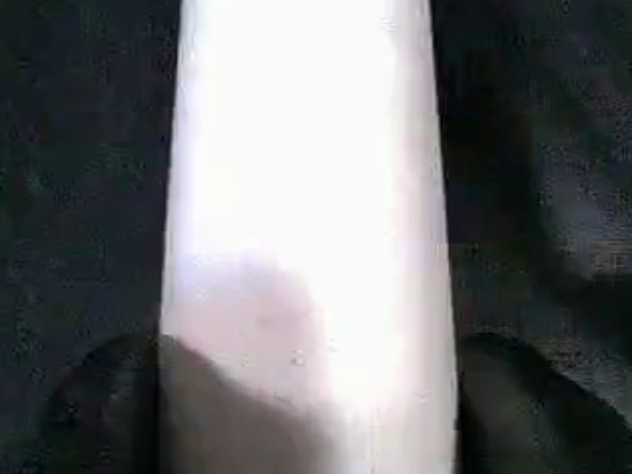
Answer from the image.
Give me the range from the camera to the surface at (244, 60). Answer in centimetres. Answer in JSON. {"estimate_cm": 10.5}
I need to know: is the surface at (204, 359) over 19 cm from the camera? Answer in JSON. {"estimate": false}
How far does the camera sit from the held leg seen at (300, 124)? Answer in centimetres. Answer in JSON. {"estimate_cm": 9.9}
The surface at (329, 317) is how far from the camera? Answer in centimetres. Answer in JSON. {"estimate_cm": 8.9}
Depth estimate for the surface at (228, 395), please. Answer in centimetres. Answer in JSON. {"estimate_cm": 8.9}
Is the surface at (373, 321) at less than 4 cm from the camera? Answer in JSON. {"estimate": false}
From the camera, how far is the surface at (258, 357)? Answer in centimetres. Answer in JSON. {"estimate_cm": 8.9}
